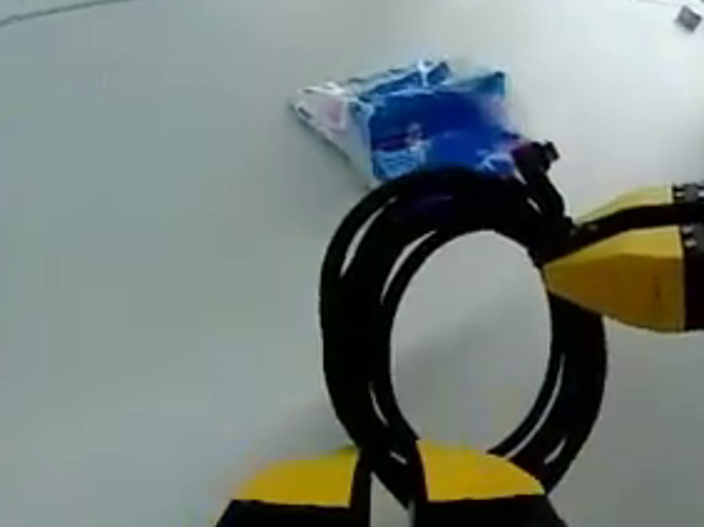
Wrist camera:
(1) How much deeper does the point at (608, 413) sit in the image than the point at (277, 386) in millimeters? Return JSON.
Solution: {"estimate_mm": 34}
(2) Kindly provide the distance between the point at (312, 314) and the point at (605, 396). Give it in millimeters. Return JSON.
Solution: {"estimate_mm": 154}
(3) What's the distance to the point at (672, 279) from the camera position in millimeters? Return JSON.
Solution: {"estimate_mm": 122}
